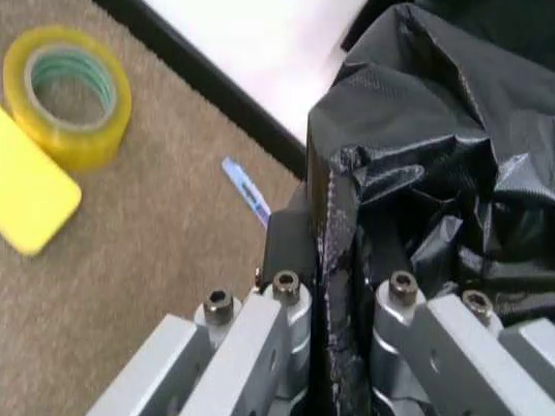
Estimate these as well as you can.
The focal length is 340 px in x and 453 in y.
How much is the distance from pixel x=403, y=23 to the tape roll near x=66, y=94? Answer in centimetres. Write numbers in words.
Forty-two centimetres
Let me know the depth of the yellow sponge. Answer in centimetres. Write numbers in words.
Thirty-four centimetres
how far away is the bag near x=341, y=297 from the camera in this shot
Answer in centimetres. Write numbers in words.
Ten centimetres
